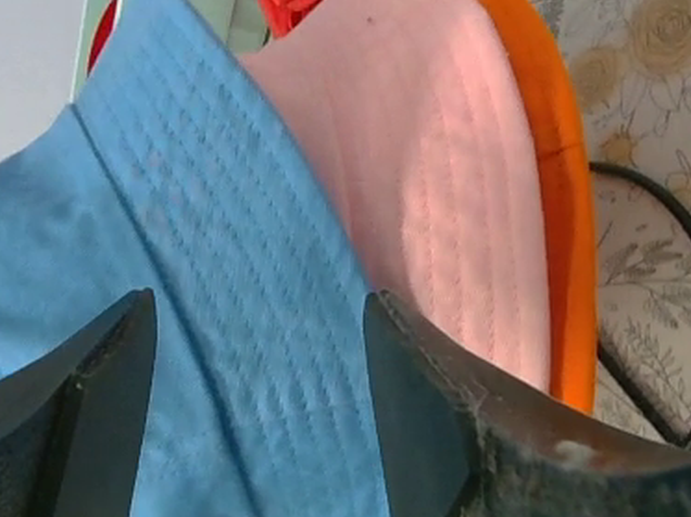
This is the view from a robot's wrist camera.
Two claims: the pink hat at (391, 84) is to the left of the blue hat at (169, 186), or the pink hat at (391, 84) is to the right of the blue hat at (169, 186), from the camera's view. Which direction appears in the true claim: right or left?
right
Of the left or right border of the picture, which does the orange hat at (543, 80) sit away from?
left
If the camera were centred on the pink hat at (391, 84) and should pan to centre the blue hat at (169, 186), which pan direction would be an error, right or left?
right
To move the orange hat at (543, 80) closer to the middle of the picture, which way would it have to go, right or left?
left
